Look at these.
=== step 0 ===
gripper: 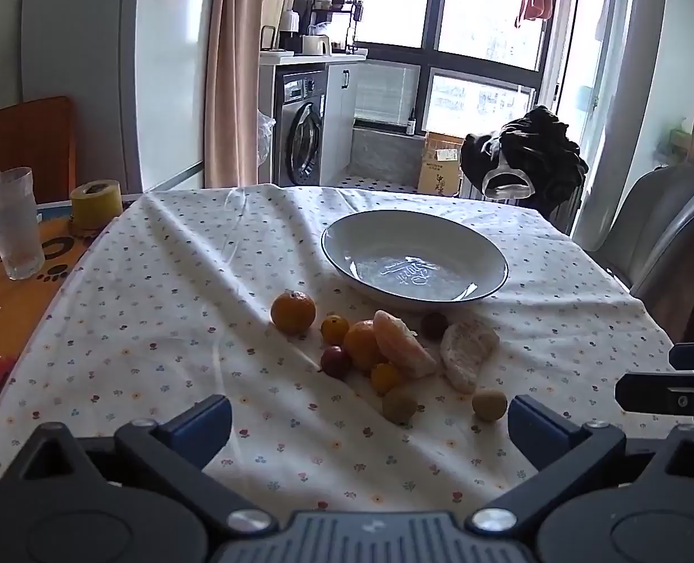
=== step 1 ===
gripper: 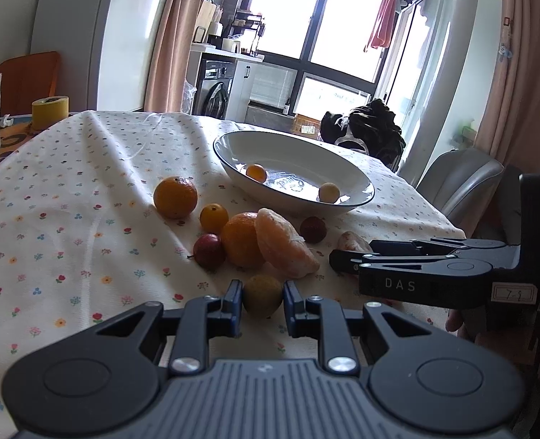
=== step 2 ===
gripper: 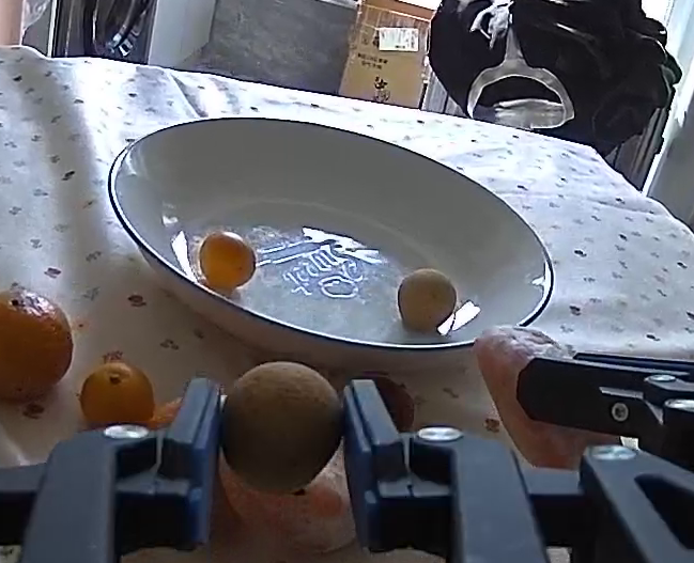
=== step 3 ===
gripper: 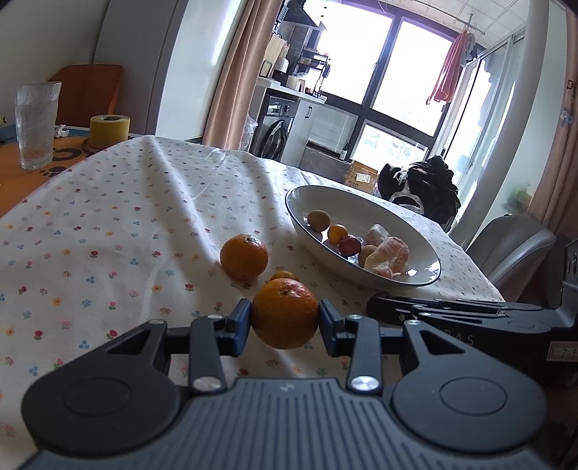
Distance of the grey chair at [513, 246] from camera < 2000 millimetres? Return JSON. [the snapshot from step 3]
{"answer": true}
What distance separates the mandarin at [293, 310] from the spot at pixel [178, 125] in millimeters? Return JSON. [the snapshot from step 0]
{"answer_mm": 1005}
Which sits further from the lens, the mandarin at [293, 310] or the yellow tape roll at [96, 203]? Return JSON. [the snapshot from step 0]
{"answer": "yellow tape roll"}
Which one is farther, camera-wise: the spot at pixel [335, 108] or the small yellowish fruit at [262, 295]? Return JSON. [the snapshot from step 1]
{"answer": "spot at pixel [335, 108]"}
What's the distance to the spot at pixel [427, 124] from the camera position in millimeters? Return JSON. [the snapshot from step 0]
{"answer_mm": 2871}
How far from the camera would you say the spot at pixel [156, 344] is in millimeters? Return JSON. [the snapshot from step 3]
{"answer_mm": 74}
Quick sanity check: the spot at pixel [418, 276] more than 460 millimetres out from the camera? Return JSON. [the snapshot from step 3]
{"answer": false}
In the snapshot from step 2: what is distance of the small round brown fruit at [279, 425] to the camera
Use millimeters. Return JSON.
{"answer_mm": 133}
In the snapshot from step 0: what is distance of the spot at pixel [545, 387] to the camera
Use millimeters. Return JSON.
{"answer_mm": 336}
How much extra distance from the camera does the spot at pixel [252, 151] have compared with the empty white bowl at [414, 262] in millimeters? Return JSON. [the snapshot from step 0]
{"answer_mm": 957}
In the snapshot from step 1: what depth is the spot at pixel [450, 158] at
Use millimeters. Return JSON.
{"answer_mm": 1070}
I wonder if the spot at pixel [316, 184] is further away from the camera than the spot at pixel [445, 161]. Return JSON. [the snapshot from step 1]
{"answer": false}
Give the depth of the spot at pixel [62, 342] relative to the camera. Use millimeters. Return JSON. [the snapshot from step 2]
{"answer_mm": 258}
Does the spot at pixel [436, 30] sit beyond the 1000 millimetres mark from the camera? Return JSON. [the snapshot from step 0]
{"answer": true}
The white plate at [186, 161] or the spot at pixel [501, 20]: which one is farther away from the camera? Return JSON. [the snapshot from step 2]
{"answer": "spot at pixel [501, 20]"}
